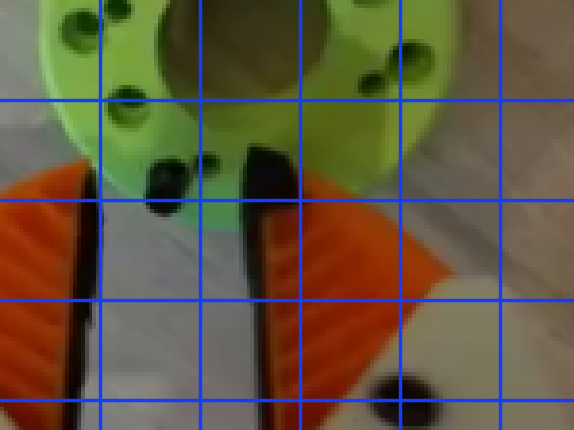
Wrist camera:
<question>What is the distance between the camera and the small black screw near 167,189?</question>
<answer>The small black screw near 167,189 sits 20.4 cm from the camera.</answer>
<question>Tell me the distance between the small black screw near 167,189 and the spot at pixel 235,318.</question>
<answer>A straight line from the small black screw near 167,189 to the spot at pixel 235,318 would be 5.7 cm long.</answer>
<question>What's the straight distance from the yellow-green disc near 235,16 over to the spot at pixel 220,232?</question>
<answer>From the yellow-green disc near 235,16 to the spot at pixel 220,232 it is 5.7 cm.</answer>
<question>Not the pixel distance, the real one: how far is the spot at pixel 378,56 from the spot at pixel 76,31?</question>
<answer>The Euclidean distance from the spot at pixel 378,56 to the spot at pixel 76,31 measures 6.6 cm.</answer>
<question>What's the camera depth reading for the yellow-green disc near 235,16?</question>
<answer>From the viewpoint of this photo, the yellow-green disc near 235,16 is 21.2 cm away.</answer>
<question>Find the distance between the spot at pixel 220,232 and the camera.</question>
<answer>Measured from the camera, the spot at pixel 220,232 is 23.9 cm away.</answer>
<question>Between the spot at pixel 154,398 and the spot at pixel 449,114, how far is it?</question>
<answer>distance from the spot at pixel 449,114 to the spot at pixel 154,398 is roughly 11.1 cm</answer>
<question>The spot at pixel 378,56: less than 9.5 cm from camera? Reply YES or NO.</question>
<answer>NO</answer>
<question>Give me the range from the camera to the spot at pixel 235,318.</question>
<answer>The depth of the spot at pixel 235,318 is 24.9 cm.</answer>
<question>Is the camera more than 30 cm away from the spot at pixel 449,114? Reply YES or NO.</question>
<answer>NO</answer>
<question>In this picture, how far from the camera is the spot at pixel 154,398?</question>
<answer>The distance between the camera and the spot at pixel 154,398 comes out to 25.8 cm.</answer>
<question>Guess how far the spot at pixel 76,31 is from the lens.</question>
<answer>From the look of it, the spot at pixel 76,31 is 19.8 cm from the camera.</answer>
